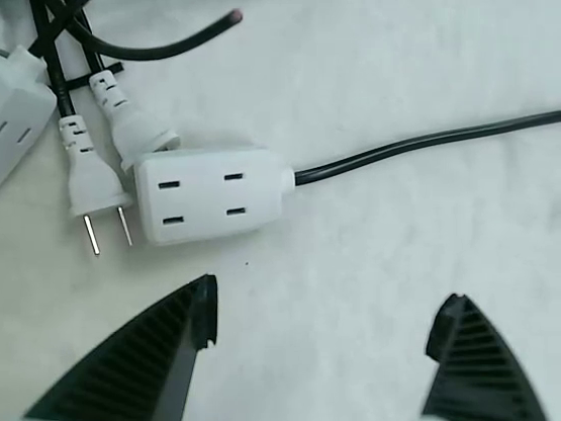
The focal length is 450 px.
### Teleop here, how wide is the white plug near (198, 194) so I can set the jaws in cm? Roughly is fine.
3 centimeters

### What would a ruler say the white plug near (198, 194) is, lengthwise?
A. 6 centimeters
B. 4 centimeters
A.

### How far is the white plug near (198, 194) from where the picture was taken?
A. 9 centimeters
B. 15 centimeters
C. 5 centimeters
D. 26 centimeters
B.

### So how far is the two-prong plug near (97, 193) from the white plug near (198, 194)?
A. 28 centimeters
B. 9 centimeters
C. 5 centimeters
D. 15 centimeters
C.

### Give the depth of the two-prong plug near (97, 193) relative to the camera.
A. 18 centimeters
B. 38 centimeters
A.

